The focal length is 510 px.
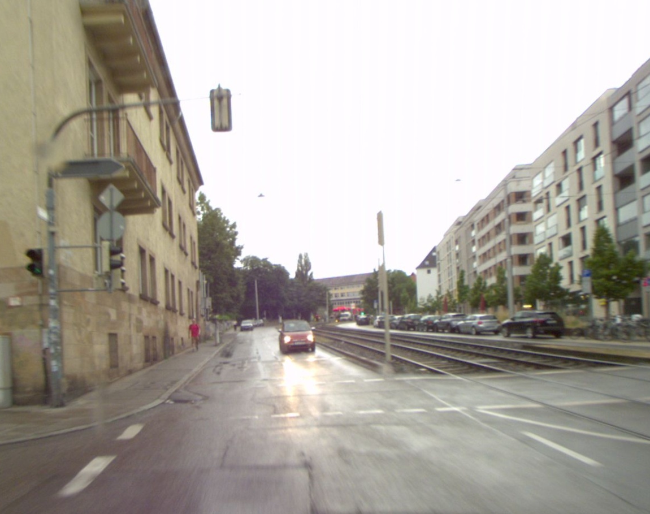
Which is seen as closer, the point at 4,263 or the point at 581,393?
the point at 4,263

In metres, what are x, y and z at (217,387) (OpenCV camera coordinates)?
(-2.94, 3.48, 13.15)

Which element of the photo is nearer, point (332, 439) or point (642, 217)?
point (332, 439)

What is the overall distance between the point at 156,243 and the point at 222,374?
7.04 metres

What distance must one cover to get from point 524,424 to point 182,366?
43.6 ft

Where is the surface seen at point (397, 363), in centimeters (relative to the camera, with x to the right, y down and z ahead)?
(264, 416, 1985)

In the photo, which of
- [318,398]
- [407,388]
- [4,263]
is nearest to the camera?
[4,263]

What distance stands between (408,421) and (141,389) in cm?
689

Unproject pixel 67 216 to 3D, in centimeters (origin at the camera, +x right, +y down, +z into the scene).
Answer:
(-556, -85, 1067)

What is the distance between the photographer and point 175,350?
2369cm

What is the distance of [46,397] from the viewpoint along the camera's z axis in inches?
371

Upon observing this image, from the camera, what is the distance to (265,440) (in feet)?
24.6

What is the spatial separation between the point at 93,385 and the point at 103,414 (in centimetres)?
267

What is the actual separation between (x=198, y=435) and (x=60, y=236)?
5.37 metres

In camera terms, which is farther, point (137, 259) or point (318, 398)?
point (137, 259)

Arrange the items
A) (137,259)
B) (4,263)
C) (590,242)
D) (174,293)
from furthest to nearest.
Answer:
(590,242) > (174,293) > (137,259) > (4,263)

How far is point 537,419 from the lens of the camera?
9105 millimetres

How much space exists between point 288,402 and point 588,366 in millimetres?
11035

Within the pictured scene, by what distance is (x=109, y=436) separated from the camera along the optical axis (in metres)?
7.43

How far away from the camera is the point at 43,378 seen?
30.9 feet

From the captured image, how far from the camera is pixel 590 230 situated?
173ft

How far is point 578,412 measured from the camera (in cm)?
965

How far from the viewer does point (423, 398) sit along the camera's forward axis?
11.3m
